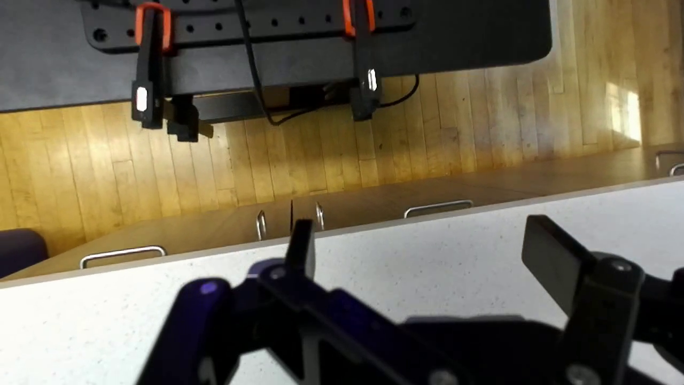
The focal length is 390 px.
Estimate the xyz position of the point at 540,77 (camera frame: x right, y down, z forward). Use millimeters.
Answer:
(708, -421, 1419)

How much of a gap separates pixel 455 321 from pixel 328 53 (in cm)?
32.4

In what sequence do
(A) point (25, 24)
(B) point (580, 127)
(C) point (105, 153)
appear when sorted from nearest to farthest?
(A) point (25, 24) → (C) point (105, 153) → (B) point (580, 127)

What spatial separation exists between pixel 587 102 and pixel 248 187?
1.265 m

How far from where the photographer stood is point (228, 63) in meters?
0.360

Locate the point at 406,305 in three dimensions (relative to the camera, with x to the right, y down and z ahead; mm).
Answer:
(71, 127, 447)

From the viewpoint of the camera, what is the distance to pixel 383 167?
4.389 ft

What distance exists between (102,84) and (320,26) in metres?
0.202

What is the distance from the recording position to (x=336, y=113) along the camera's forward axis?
130.0cm

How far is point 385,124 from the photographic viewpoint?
132.9 cm

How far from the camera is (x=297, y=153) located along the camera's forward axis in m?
1.287

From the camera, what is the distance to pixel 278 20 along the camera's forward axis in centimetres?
35.7

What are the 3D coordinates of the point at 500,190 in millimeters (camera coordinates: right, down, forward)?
(300, -6, 754)

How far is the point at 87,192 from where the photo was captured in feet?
3.960

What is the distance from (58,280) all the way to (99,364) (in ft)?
0.322

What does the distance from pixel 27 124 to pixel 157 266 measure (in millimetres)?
1130

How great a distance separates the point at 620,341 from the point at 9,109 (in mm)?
444

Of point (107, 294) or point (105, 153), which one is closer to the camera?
point (107, 294)

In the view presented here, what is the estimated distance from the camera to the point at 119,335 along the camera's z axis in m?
0.394

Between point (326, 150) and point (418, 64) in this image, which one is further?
point (326, 150)

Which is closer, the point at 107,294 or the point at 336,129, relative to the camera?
the point at 107,294

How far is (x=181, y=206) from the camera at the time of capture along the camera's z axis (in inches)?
49.06

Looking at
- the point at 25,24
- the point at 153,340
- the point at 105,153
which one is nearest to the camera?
the point at 25,24
